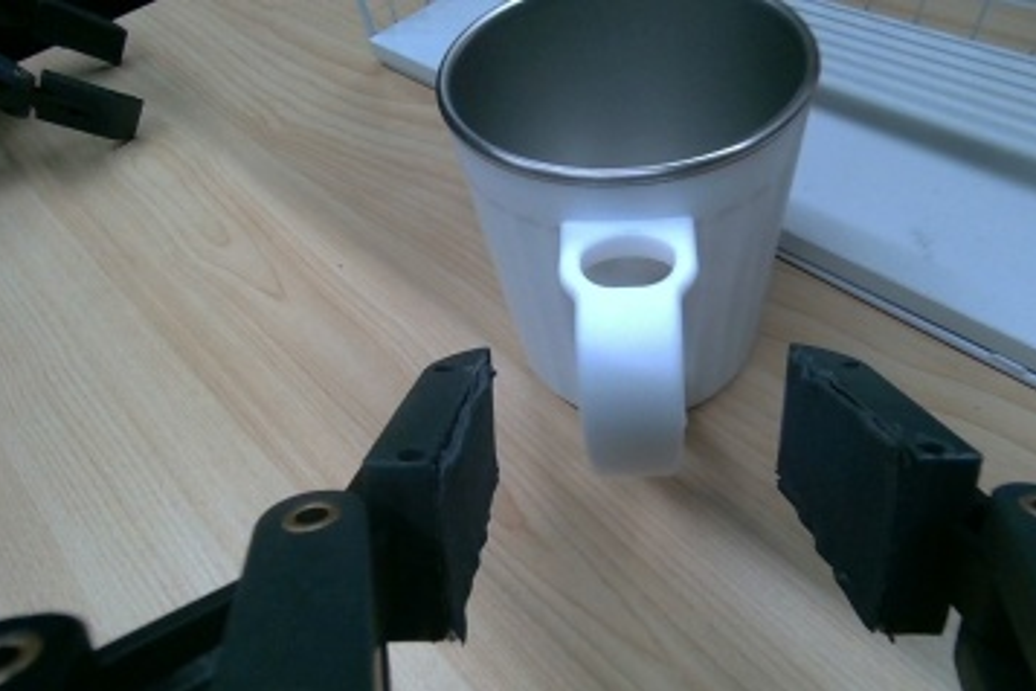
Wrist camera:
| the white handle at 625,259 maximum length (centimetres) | 5.0 |
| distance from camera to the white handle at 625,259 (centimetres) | 13.2 |
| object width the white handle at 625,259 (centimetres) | 1.9 |
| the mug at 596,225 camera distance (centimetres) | 12.7 |
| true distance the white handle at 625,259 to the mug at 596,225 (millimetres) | 10 |
